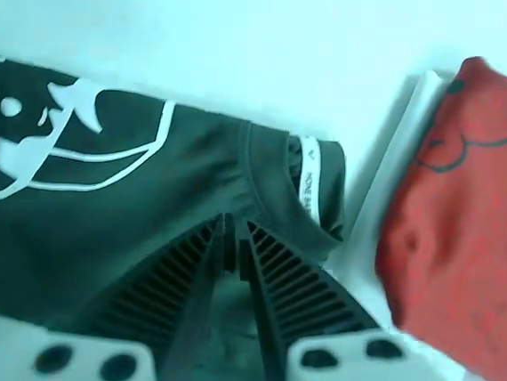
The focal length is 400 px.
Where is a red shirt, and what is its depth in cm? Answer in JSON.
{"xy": [461, 224], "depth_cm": 20.5}
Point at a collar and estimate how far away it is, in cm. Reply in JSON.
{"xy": [314, 180], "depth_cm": 21.6}
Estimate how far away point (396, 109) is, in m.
0.233
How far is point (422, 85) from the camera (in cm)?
22.3
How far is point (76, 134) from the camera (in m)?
0.213
